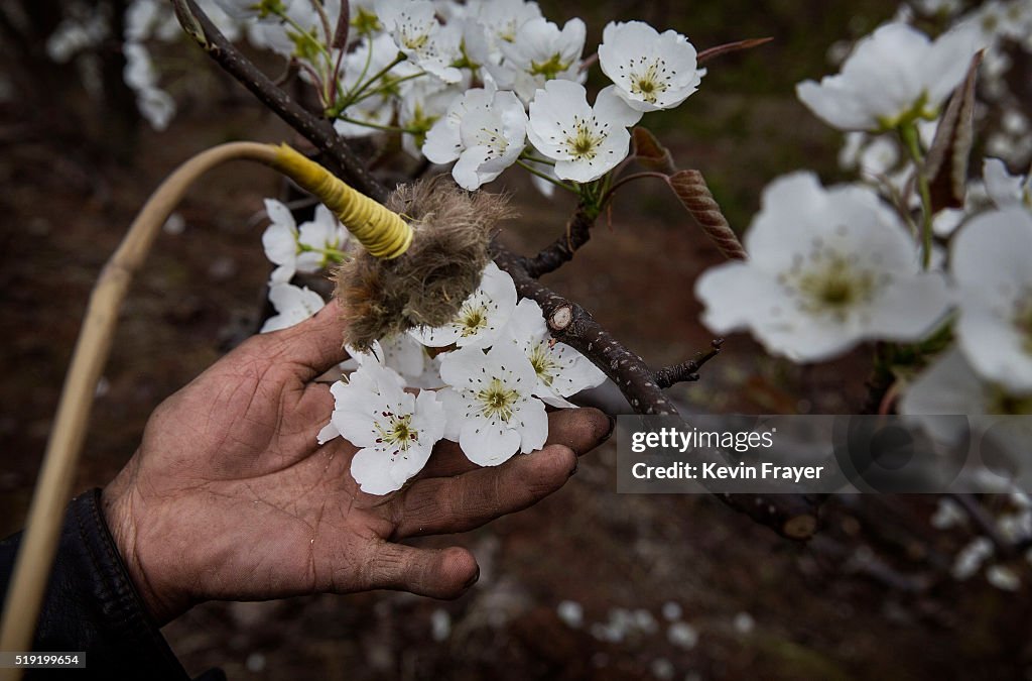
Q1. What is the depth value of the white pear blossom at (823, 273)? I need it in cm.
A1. Its depth is about 12.2cm.

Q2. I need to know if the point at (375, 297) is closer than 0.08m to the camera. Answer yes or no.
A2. No

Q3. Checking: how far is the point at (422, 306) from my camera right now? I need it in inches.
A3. Somewhere near 6.8in.

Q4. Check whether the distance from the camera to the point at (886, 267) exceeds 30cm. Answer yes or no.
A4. No

